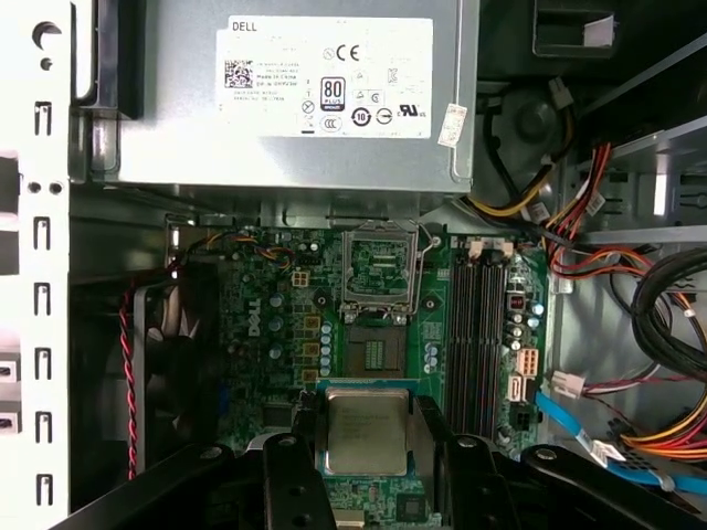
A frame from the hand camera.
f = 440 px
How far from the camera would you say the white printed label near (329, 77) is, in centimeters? 15.7 cm
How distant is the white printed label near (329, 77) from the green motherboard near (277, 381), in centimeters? 21.4 cm
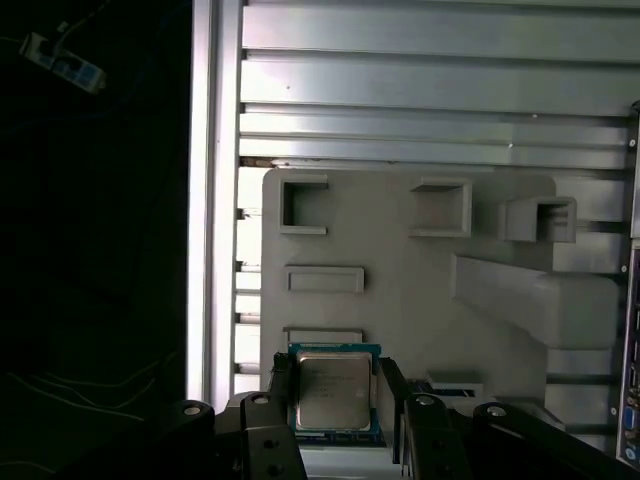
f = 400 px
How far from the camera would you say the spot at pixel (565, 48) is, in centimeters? 29.0 cm
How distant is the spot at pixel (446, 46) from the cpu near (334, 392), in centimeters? 26.2 cm
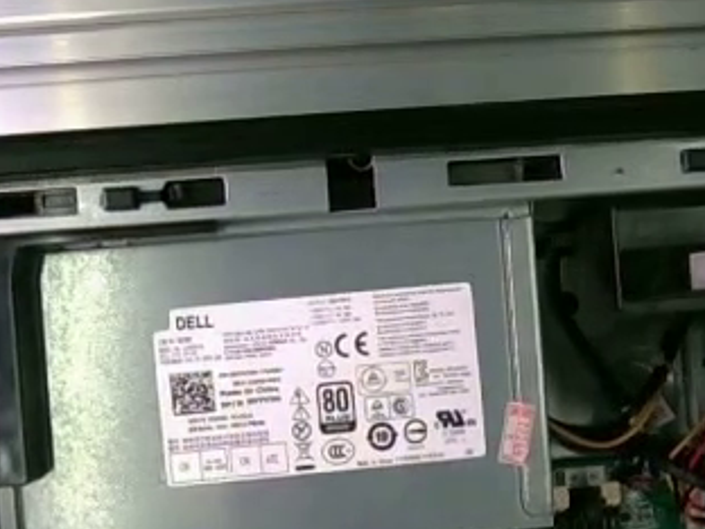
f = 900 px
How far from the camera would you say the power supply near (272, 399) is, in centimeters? 21.4 cm
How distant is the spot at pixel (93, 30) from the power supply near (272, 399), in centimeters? 22.4 cm
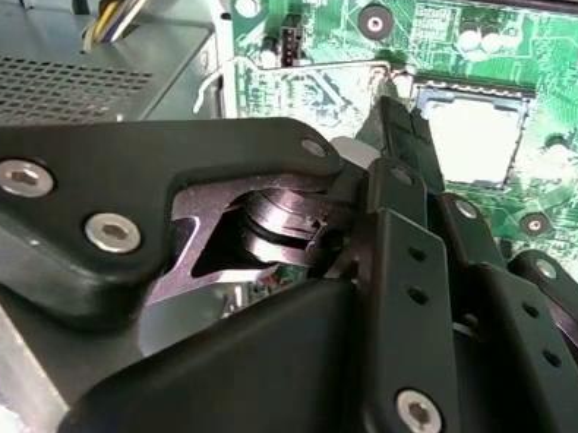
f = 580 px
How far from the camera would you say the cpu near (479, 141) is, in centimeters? 20.9 cm
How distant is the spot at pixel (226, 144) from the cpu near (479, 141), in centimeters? 13.0 cm
